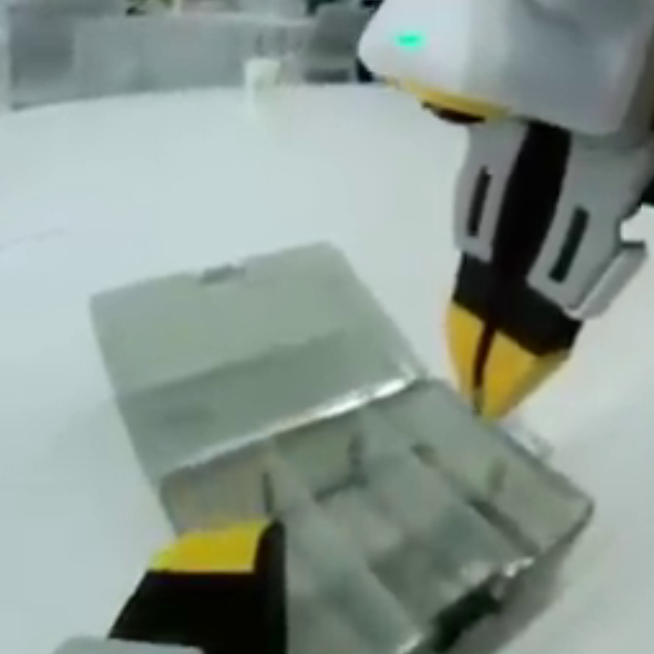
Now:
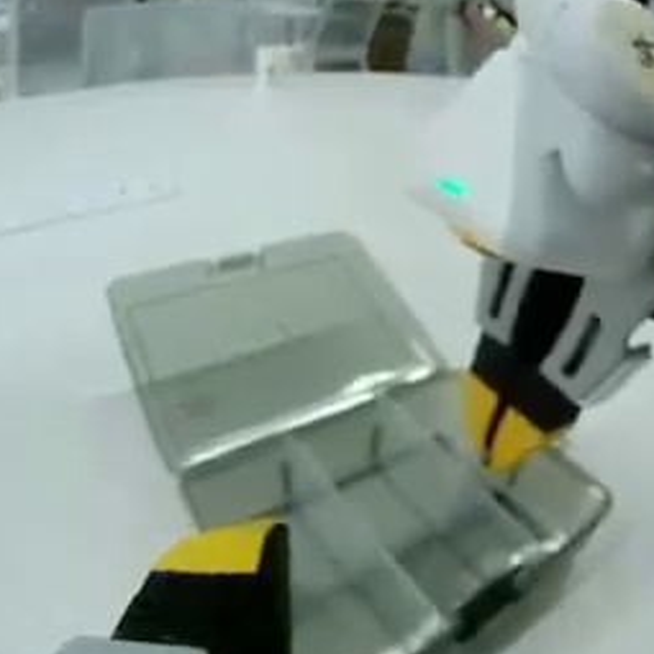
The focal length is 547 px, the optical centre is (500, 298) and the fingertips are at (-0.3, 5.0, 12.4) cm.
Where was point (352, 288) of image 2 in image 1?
[334, 300]
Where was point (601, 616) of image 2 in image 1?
[582, 628]
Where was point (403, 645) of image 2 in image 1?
out of view
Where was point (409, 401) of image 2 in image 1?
[389, 411]
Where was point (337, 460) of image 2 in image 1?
[316, 472]
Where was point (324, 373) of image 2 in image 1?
[305, 385]
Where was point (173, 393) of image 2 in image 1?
[153, 405]
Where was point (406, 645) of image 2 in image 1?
out of view
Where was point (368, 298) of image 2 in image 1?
[349, 310]
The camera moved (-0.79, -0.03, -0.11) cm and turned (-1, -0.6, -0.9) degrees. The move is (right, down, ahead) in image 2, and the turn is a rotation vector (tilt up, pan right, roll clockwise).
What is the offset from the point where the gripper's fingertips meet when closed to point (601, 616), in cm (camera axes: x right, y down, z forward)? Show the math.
Same point in image 1: (582, 628)
Lens distortion: too large to triangulate
Estimated depth ≈ 23.3 cm
Right of the camera ≈ 5.0 cm
Down from the camera ≈ 15.7 cm
Offset = (right, down, depth) - fingertips = (5.0, 15.7, 23.3) - (-0.3, 5.0, 12.4) = (5.3, 10.7, 10.9) cm
Would closing now pinch that exact spot? no
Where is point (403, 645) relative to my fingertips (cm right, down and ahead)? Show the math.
Same point in image 1: out of view, so can't triangulate
Estimated depth ≈ 16.1 cm
Right of the camera ≈ -3.4 cm
Down from the camera ≈ 12.1 cm
Offset = (right, down, depth) - fingertips = (-3.4, 12.1, 16.1) - (-0.3, 5.0, 12.4) = (-3.1, 7.1, 3.7) cm
Would closing now pinch that exact spot? no
